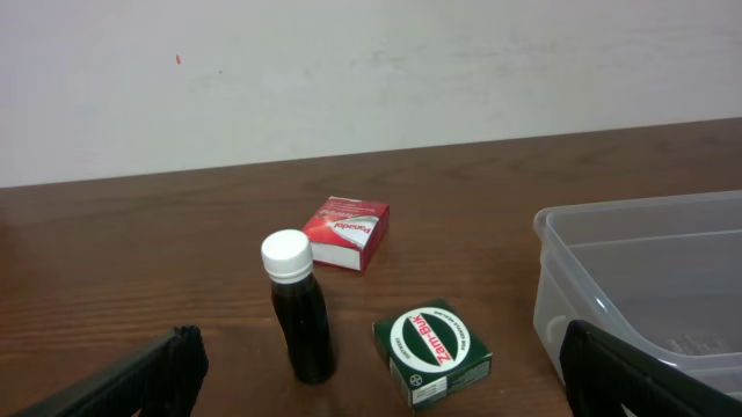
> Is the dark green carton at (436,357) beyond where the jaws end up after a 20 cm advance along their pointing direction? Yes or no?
No.
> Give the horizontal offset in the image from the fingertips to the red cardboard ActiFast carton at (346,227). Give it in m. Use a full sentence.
The lateral shift required before the jaws line up with the red cardboard ActiFast carton at (346,227) is 0.028 m to the left.
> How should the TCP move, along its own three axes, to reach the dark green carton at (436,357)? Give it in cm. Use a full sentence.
Go 4.2 cm to the right, 12.7 cm down and 11.1 cm forward.
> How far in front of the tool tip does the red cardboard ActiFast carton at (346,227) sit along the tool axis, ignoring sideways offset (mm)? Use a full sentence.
In the pointing direction, the distance still to close between the jaws and the red cardboard ActiFast carton at (346,227) is 259 mm.
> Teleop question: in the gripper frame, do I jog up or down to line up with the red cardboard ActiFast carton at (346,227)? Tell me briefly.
Move the gripper down.
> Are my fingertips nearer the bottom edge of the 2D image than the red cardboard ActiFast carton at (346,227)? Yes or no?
Yes.
